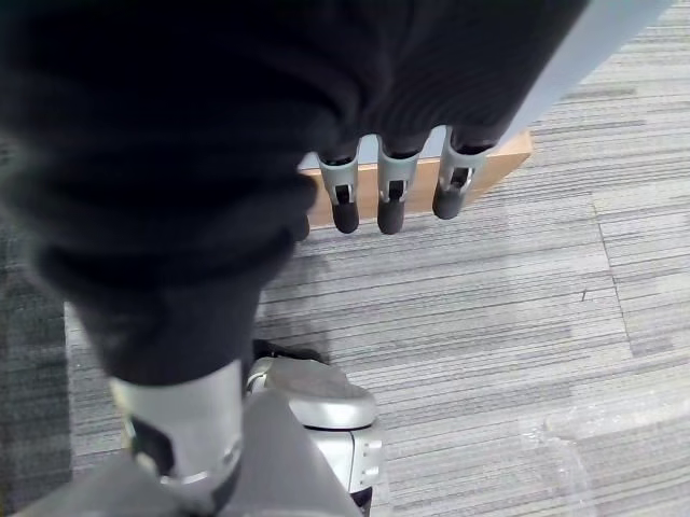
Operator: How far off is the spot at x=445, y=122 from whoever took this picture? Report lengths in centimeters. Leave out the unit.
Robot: 9.9
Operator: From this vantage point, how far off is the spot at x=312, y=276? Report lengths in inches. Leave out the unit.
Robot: 22.6
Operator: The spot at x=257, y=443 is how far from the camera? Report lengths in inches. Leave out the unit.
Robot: 7.6
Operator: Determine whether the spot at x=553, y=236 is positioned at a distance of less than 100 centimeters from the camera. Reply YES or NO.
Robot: YES
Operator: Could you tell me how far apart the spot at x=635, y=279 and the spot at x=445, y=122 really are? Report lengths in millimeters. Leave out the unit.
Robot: 712
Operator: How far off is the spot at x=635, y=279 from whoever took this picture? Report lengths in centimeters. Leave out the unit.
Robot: 59.8
